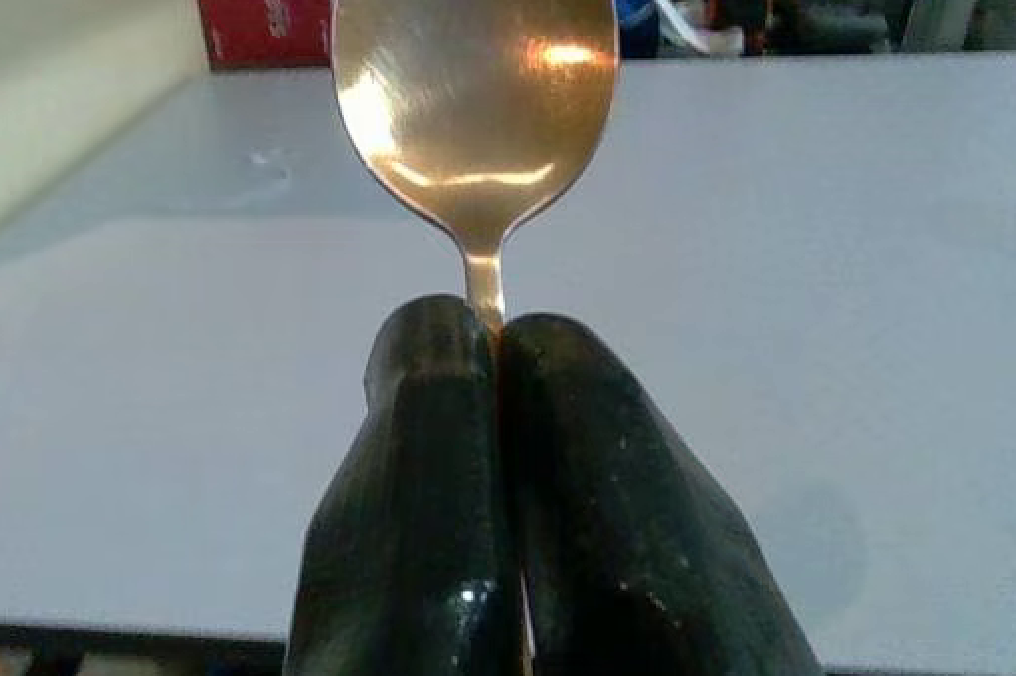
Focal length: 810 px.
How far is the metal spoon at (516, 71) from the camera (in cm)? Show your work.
True size ≈ 4.2 cm
Edge pixels: (335, 71), (615, 71)
Apparent size = 615 − 335 = 280 px
Depth = focal length × true size / apparent size = 810 × 4.2 / 280 = 12.2 cm
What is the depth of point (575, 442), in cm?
6.9
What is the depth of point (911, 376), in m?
0.325
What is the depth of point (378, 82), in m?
0.120
